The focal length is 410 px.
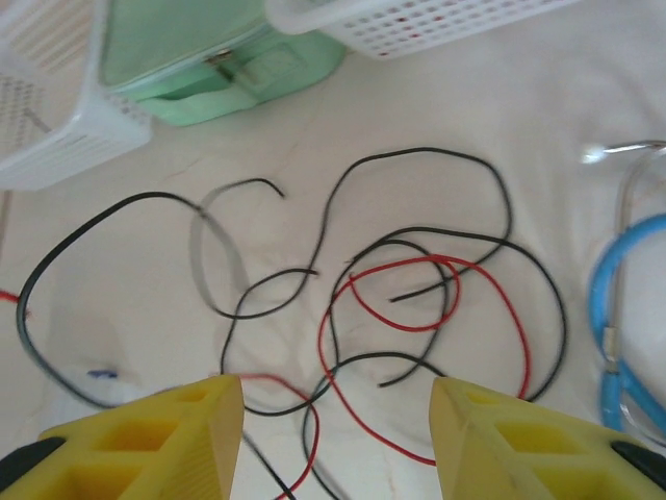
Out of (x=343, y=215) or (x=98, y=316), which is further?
(x=98, y=316)

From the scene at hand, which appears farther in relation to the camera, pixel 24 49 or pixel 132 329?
pixel 24 49

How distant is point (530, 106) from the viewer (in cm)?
27.8

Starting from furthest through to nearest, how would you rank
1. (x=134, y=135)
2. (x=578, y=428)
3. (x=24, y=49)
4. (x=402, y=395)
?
1. (x=24, y=49)
2. (x=134, y=135)
3. (x=402, y=395)
4. (x=578, y=428)

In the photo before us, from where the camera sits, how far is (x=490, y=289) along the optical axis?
10.55 inches

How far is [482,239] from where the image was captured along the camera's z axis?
0.906ft

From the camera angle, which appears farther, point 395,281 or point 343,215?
point 343,215

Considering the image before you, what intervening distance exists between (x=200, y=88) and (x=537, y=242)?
1.026 ft

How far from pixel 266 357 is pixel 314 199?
0.14m

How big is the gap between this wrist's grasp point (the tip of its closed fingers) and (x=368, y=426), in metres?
0.22

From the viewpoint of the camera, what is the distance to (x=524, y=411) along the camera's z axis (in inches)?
2.90

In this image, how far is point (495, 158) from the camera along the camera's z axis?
28.3 centimetres

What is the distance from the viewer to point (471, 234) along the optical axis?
280 mm

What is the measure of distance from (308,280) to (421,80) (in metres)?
0.19

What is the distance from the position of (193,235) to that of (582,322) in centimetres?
35.4

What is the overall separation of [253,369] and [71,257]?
0.36 m

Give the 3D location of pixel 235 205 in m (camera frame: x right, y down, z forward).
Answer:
(-0.094, -0.044, 0.405)

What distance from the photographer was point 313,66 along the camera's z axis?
0.36 m

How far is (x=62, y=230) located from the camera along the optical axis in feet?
1.89

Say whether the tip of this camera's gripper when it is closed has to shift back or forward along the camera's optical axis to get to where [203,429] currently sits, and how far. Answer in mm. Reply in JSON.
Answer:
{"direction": "back", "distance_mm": 24}

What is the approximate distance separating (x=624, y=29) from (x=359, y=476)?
34.4cm

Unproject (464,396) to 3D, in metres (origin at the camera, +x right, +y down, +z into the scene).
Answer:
(0.026, 0.029, 0.080)

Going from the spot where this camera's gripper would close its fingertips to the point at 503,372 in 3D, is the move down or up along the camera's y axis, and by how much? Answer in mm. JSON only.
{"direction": "down", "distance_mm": 43}

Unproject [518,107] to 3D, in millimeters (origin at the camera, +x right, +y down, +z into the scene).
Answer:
(130, -99, 282)

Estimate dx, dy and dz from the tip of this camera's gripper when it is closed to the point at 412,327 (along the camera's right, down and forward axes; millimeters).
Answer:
(55, 20, 190)

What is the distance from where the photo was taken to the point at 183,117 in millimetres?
441

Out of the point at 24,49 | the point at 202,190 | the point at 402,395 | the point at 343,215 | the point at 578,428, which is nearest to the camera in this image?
the point at 578,428
